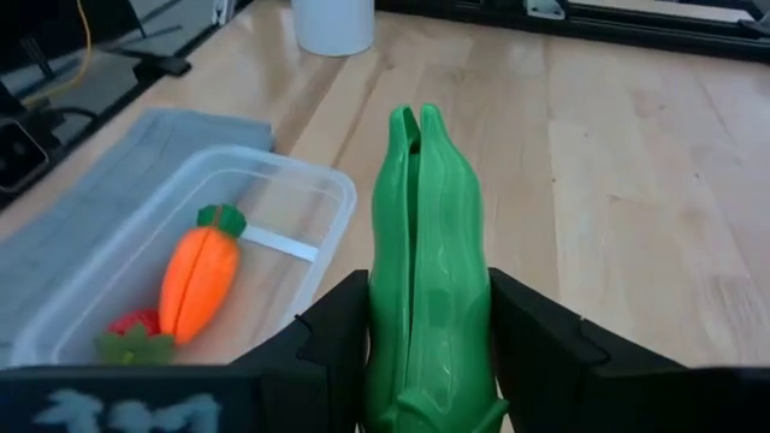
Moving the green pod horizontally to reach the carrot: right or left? left
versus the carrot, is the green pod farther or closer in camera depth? closer
